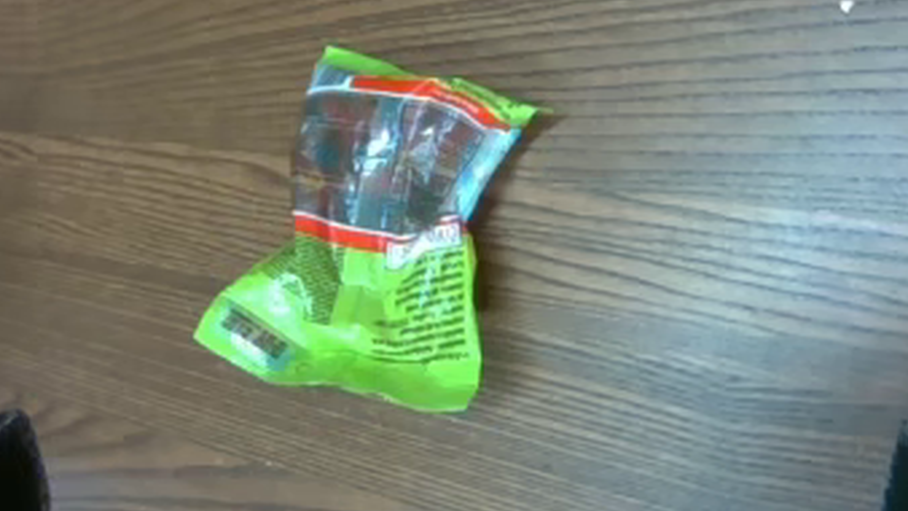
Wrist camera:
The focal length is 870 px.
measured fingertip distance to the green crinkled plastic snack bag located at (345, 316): 315 mm
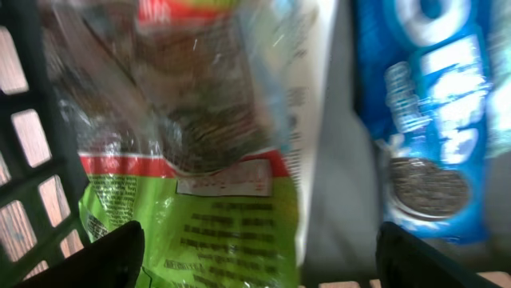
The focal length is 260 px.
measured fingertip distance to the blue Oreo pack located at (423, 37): 104 mm
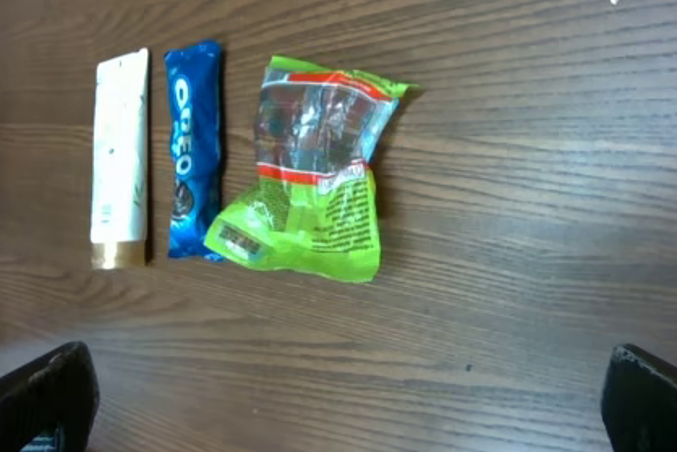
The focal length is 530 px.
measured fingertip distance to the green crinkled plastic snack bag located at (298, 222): 294 mm
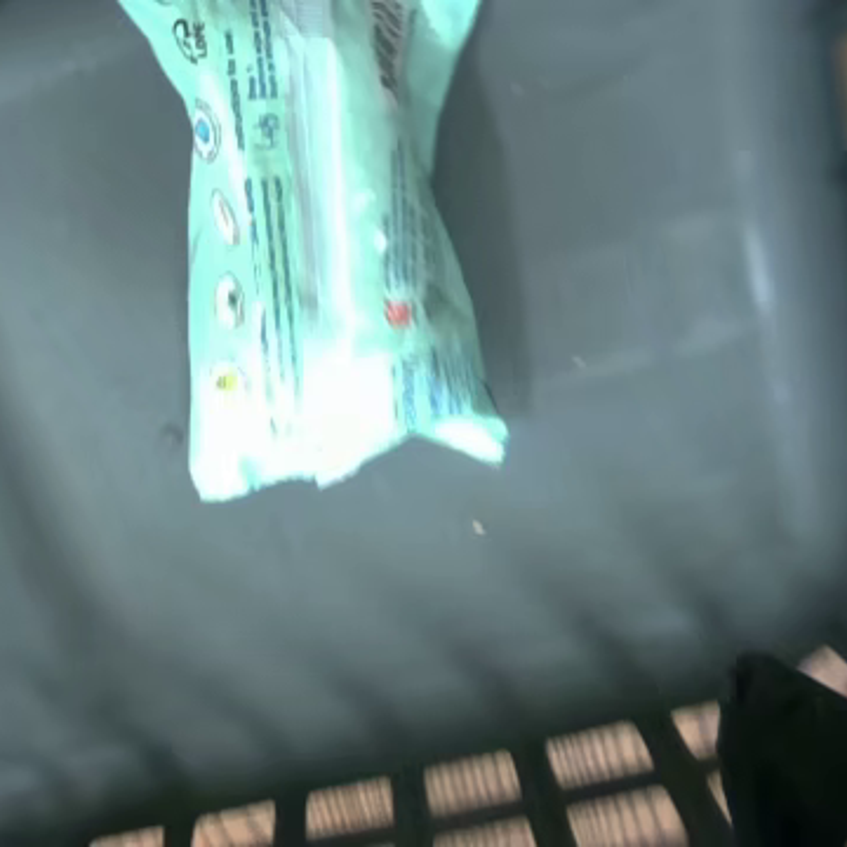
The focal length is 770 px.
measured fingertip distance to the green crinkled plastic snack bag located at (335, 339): 92 mm
